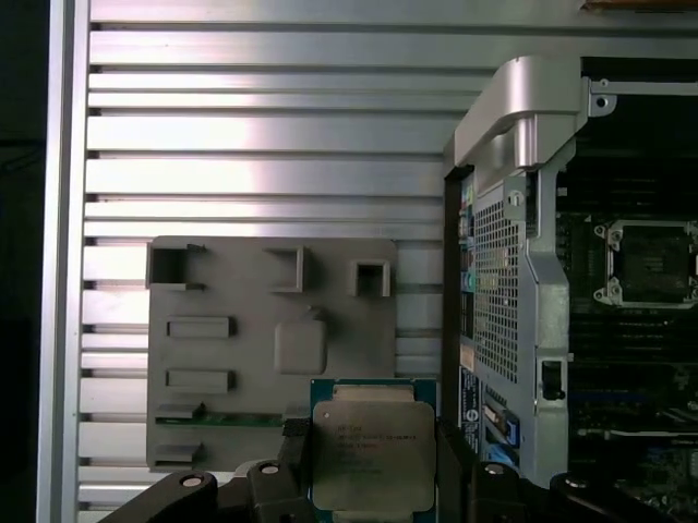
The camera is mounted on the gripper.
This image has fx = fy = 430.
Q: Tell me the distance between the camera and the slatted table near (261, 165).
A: Somewhere near 15.5in.
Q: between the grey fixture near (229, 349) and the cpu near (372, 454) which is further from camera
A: The grey fixture sits farther back.
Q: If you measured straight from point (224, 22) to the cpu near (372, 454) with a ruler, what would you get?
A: My estimate is 15.8in.
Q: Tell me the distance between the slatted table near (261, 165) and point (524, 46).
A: Roughly 10.5in.
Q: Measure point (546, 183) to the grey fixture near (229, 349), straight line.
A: The distance is about 11.2in.
